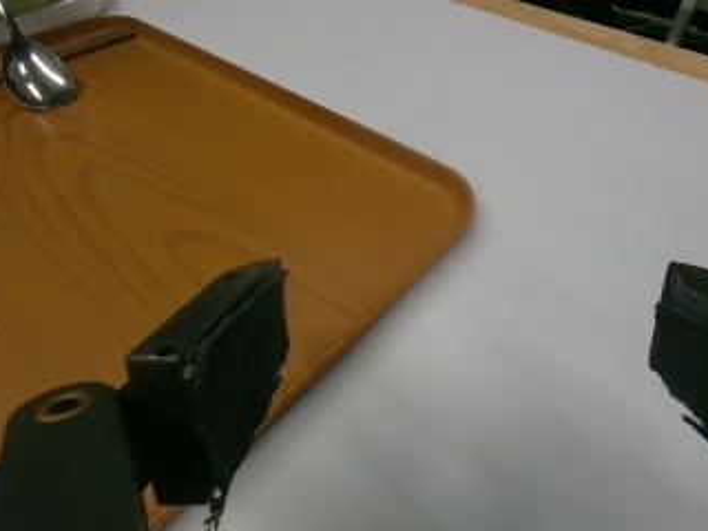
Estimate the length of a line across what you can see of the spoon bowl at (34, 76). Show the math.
Actual span ≈ 3.3 cm
Edge pixels: (2, 81), (38, 45)
Apparent span = √((38 − 2)² + (81 − 45)²) = 51 px
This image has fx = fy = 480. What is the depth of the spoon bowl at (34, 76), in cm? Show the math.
Distance = focal length × actual span ÷ apparent span = 480 × 3.3 ÷ 51 = 31.1 cm
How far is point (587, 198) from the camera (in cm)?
27.2
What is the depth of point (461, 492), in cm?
16.7
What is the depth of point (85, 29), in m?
0.384
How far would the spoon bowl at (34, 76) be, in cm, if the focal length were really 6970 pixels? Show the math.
Distance = focal length × actual span ÷ apparent span = 6970 × 3.3 ÷ 51 = 451.0 cm
